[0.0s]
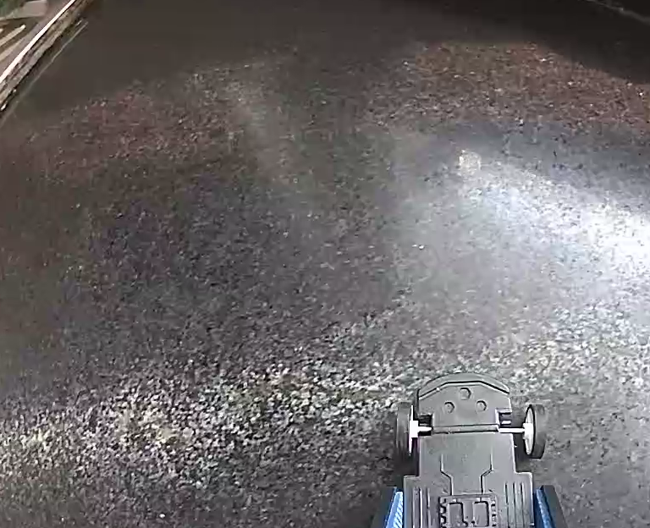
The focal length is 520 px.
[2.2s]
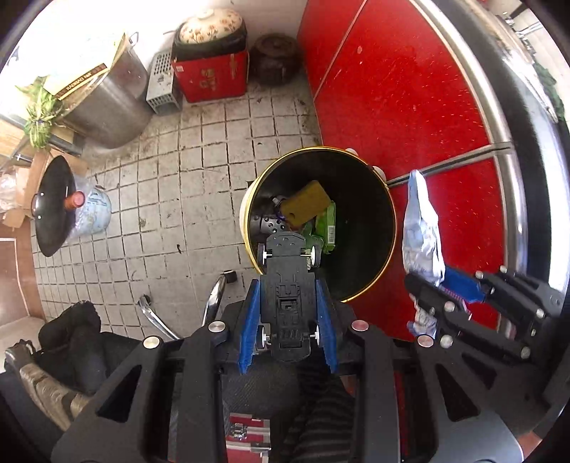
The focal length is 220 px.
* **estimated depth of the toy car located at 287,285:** 11.6 cm
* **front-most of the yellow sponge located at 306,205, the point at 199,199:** the yellow sponge located at 306,205
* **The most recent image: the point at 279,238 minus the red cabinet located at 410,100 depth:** -12.5 cm
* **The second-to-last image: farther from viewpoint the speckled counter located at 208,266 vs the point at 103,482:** the speckled counter located at 208,266
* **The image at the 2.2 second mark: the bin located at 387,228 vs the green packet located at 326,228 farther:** the green packet
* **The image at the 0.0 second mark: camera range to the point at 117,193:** 18.4 cm
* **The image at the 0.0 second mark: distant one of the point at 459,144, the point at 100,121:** the point at 100,121
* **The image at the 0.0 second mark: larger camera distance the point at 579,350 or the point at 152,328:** the point at 152,328
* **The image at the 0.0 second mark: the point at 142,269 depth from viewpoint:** 16.7 cm
